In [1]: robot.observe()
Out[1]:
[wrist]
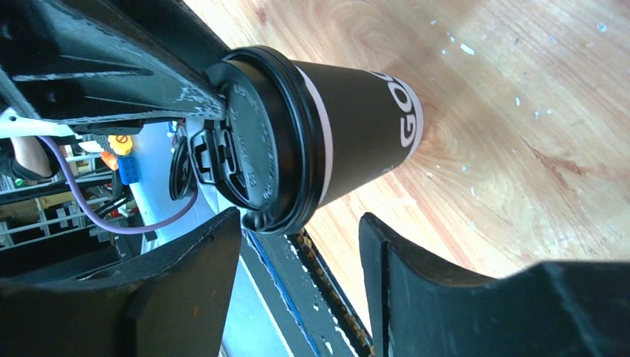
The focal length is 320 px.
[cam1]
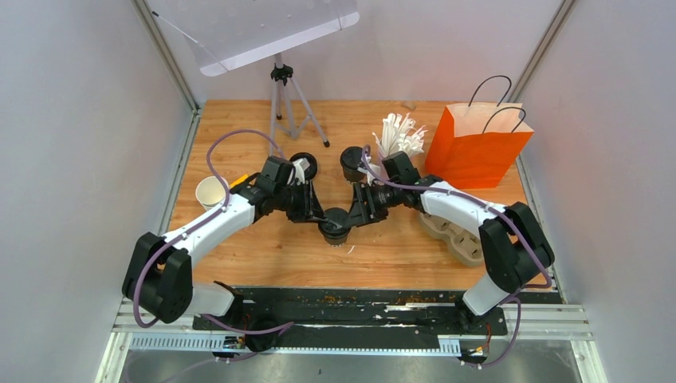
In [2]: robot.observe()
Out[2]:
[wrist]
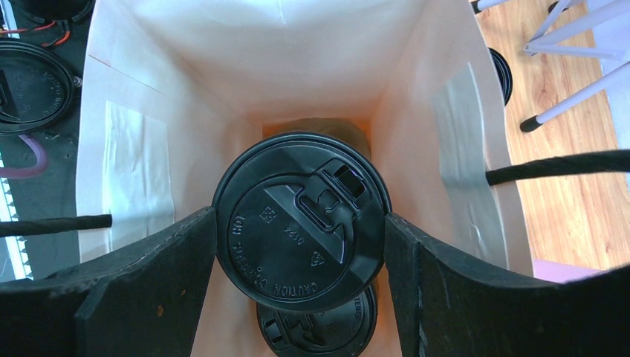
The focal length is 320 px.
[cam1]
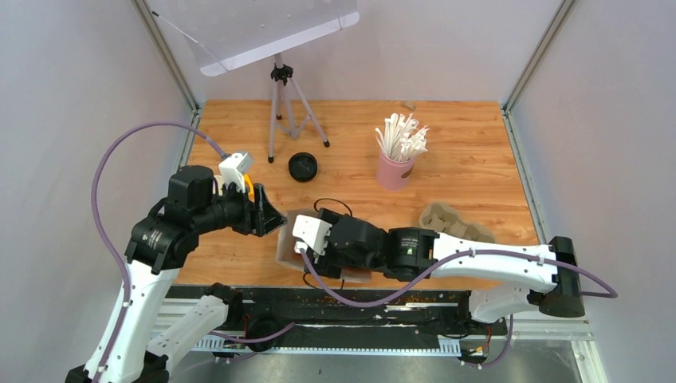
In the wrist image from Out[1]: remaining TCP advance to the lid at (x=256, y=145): 1 cm
